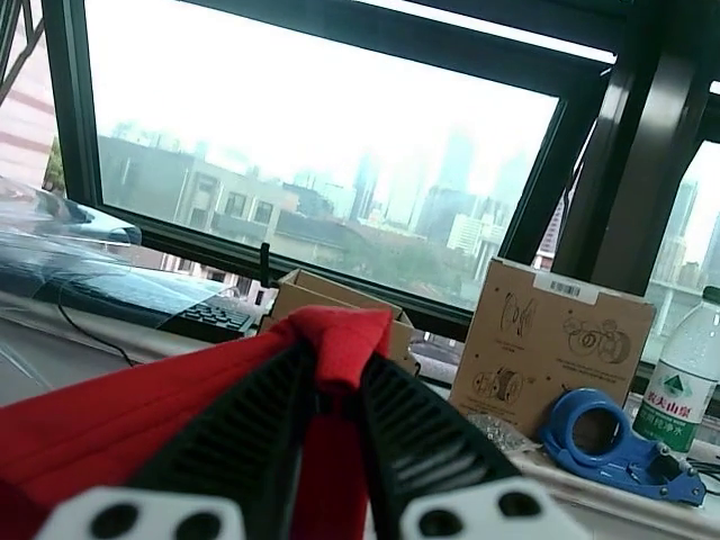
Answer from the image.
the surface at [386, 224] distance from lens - 83.9 cm.
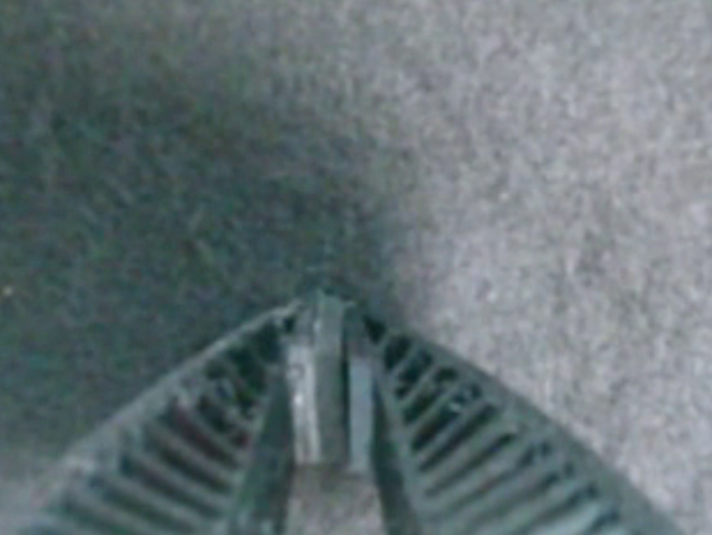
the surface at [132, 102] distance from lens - 13.9 cm.
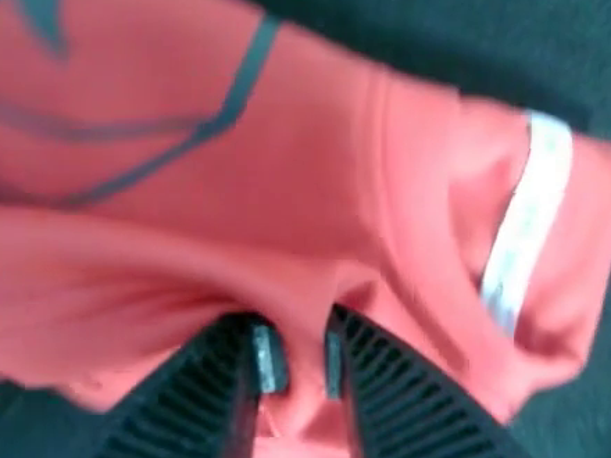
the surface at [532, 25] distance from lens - 15.8 cm.
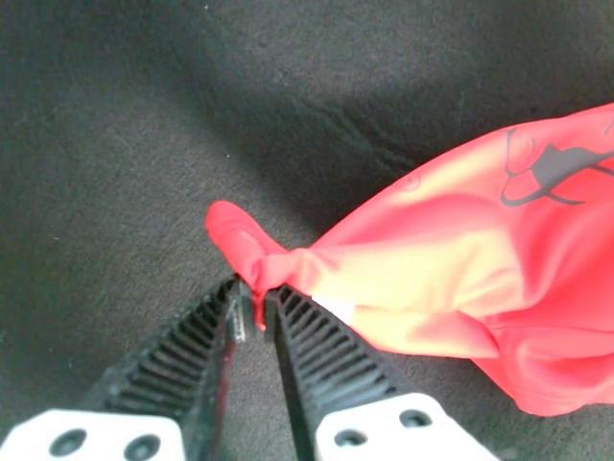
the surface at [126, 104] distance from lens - 19.7 cm.
